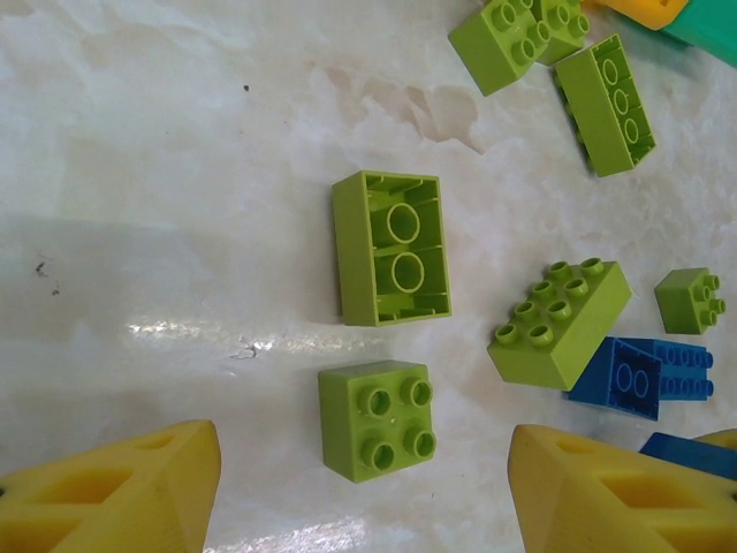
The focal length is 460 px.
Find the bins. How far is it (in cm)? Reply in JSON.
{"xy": [712, 25], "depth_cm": 26.1}
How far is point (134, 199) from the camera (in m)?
0.12
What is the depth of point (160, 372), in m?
0.12
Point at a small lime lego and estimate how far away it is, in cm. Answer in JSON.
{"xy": [374, 418], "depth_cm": 13.4}
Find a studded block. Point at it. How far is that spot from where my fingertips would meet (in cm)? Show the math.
Where the fingertips would meet: at (364, 445), depth ~ 9.4 cm
Studded block: at (561, 323), depth ~ 18.1 cm
Ahead = object depth - fingertip depth = 18.1 - 9.4 = 8.7 cm
Right of the fingertips ~ 8.0 cm
Down from the fingertips ~ -1.7 cm
Straight-line distance = sqrt(ahead**2 + right**2 + down**2) = sqrt(8.7**2 + 8.0**2 + (-1.7)**2) = 11.9 cm
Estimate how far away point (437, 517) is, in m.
0.17
